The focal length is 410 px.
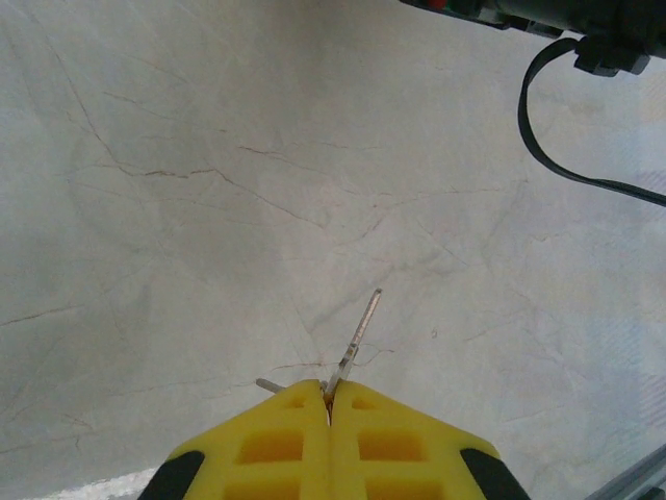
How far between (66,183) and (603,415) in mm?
501

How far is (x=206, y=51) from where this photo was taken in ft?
0.557

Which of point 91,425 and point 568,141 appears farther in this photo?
point 568,141

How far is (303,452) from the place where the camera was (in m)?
0.064

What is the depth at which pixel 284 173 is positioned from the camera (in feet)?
0.628

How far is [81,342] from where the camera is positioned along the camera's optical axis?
140mm

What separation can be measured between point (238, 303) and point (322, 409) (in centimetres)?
10.6

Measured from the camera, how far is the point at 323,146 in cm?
20.5

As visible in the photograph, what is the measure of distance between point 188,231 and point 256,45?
91 mm

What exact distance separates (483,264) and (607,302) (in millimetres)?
236

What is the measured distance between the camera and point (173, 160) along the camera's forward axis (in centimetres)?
16.0

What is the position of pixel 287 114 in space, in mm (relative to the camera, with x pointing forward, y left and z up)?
(193, 19, 65)

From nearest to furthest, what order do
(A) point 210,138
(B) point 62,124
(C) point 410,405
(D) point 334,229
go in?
1. (B) point 62,124
2. (A) point 210,138
3. (D) point 334,229
4. (C) point 410,405

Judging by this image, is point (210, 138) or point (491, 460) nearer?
point (491, 460)

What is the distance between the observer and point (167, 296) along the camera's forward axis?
158mm

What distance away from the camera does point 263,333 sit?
0.599ft

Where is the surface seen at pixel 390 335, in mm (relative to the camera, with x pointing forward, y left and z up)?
(231, -36, -48)

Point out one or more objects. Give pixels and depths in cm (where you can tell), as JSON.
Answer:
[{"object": "key", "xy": [359, 333]}, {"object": "desk", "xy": [209, 208], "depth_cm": 16.9}]
